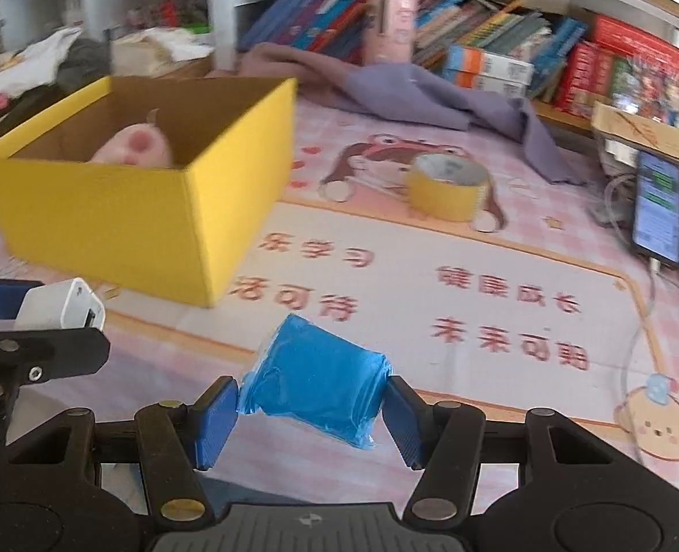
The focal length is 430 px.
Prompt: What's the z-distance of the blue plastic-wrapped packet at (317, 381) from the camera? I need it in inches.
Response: 5.4 inches

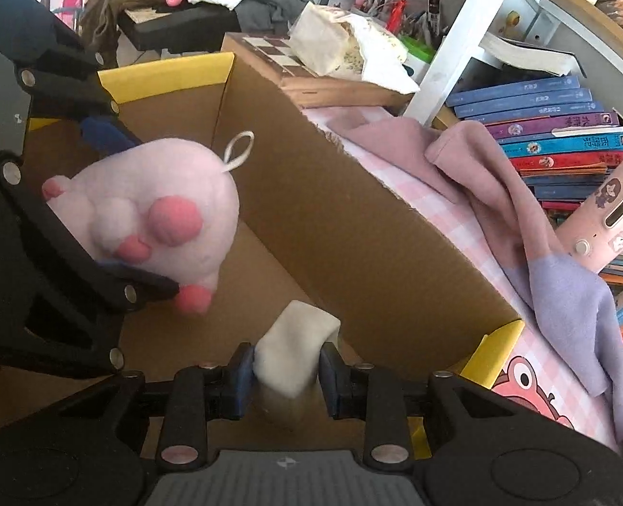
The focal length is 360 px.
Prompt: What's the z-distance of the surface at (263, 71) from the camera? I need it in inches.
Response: 15.2 inches

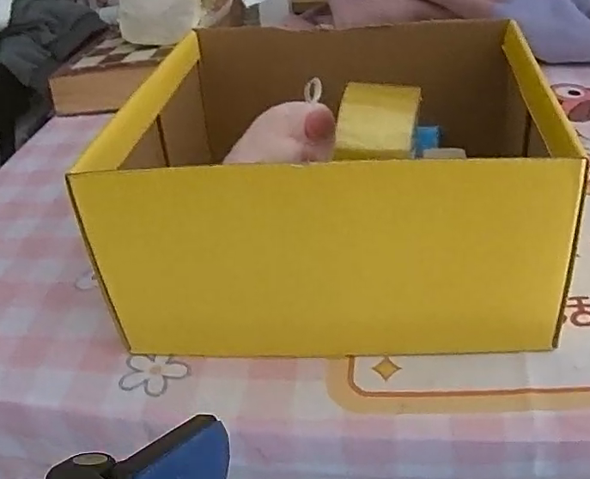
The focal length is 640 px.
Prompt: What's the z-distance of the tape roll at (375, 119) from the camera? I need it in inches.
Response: 13.7 inches

